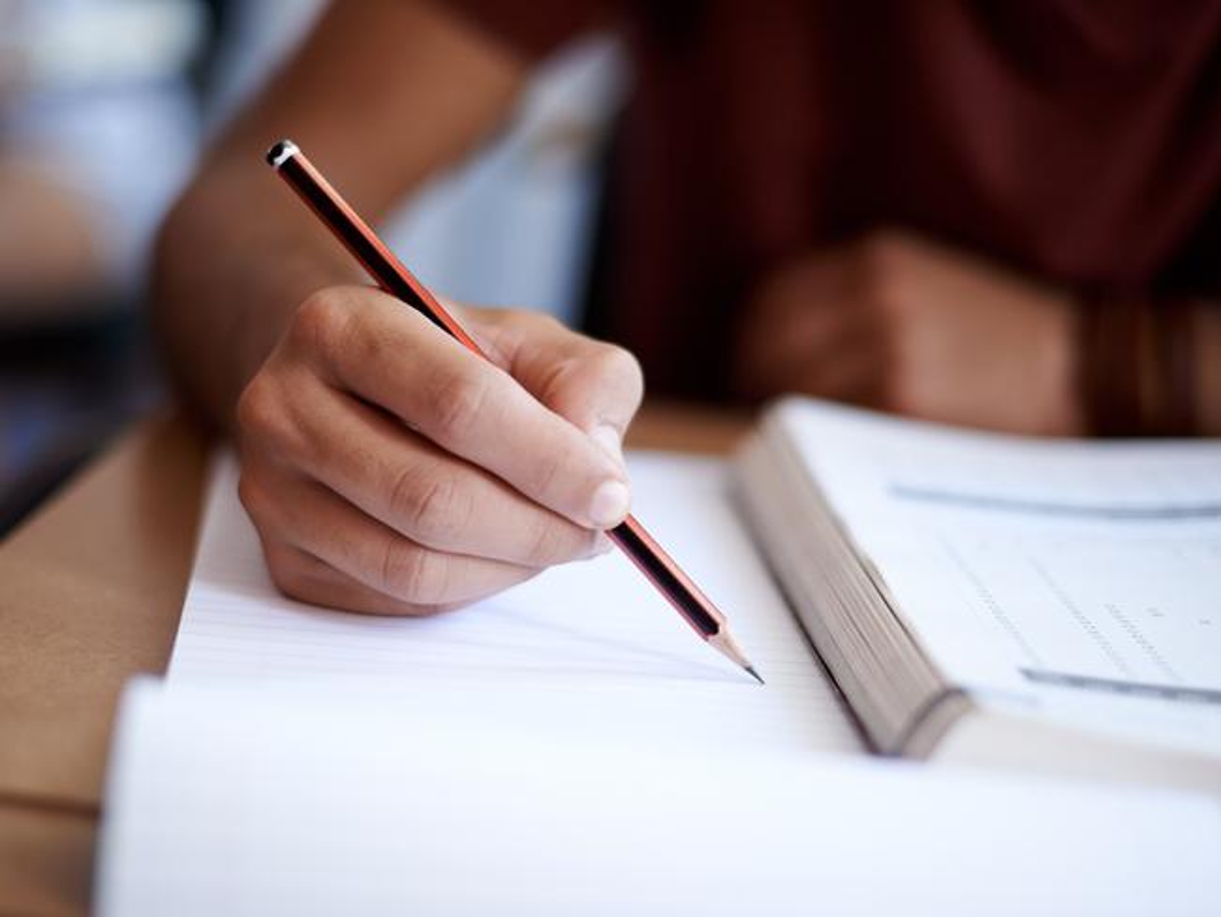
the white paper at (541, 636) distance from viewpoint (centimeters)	44.4
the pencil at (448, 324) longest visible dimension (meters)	0.166
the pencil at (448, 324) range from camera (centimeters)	43.8
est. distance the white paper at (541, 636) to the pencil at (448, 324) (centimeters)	7.7
